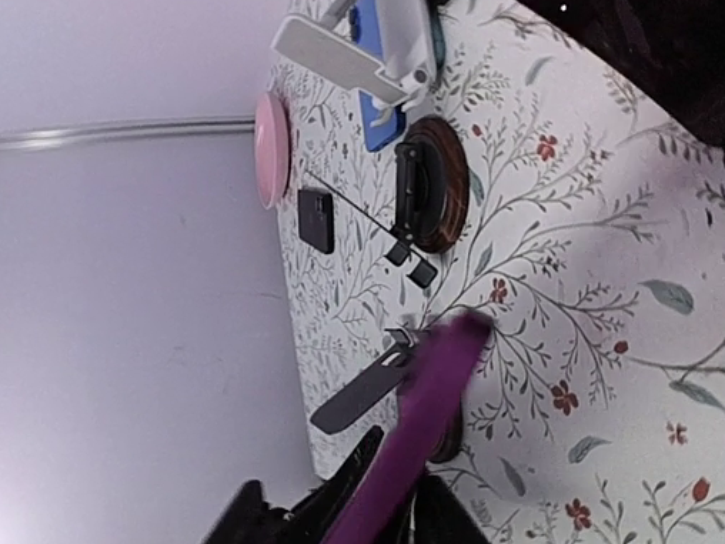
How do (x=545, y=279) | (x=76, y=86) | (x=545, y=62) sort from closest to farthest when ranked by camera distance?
(x=545, y=62) → (x=545, y=279) → (x=76, y=86)

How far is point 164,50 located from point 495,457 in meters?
0.76

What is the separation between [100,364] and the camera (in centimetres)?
77.1

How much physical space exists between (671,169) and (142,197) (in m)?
0.91

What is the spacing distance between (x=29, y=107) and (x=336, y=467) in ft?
2.75

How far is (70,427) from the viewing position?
0.72 meters

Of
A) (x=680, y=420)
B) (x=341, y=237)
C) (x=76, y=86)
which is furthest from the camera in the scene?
(x=76, y=86)

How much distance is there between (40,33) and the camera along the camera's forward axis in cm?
57.4

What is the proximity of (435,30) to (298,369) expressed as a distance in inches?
25.19

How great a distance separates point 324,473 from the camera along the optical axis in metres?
0.71

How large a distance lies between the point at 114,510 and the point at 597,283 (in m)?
0.85

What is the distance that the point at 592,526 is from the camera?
0.660ft

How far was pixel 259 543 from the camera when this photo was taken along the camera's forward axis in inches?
3.08

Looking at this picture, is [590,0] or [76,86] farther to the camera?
[76,86]

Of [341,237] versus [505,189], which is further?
[341,237]

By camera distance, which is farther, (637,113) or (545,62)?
(545,62)

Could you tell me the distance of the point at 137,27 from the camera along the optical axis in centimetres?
63.5

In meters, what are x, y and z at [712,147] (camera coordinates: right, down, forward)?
(0.123, -0.041, 0.136)

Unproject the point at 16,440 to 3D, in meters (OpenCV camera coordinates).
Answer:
(-0.614, 0.312, 0.683)

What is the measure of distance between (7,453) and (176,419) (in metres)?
0.34

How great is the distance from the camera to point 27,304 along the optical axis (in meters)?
0.75

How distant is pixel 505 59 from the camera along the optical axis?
23.6cm

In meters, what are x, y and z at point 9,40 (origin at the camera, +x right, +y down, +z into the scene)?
(-0.556, -0.362, 0.563)
